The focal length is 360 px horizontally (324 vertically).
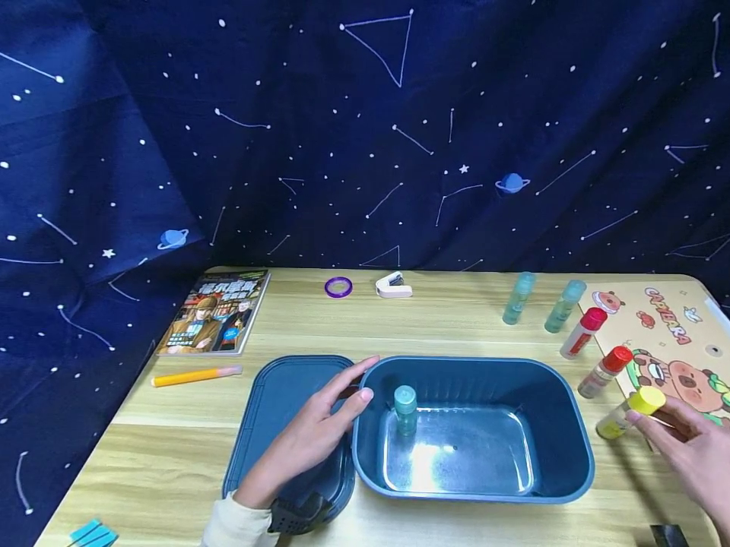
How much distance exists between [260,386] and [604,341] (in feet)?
1.857

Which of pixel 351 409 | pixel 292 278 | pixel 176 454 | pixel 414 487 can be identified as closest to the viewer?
pixel 351 409

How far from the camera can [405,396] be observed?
1.352 ft

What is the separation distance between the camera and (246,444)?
19.98 inches

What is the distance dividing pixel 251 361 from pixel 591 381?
0.521 meters

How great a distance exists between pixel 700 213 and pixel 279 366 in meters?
0.740

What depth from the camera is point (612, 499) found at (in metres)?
0.411

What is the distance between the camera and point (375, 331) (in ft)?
2.065

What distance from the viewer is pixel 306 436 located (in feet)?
1.201

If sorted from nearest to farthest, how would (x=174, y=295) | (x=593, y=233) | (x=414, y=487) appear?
(x=414, y=487)
(x=593, y=233)
(x=174, y=295)

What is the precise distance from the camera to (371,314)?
65.7 centimetres

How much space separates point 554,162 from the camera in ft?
1.569

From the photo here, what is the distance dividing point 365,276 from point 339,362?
213mm

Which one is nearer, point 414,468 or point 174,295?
point 414,468

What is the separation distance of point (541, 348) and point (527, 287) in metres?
0.123

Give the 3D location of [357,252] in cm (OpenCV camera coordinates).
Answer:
(-1.4, -4.4, 69.4)

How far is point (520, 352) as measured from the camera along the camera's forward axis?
567 mm

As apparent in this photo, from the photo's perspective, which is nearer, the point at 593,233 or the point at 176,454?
the point at 176,454

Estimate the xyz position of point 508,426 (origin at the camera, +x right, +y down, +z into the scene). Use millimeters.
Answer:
(201, 238, 484)

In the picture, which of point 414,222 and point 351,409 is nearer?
point 351,409

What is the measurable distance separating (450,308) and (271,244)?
1.172ft

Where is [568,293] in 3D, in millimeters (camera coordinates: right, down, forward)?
(310, 33, 519)

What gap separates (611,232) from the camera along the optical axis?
23.52 inches
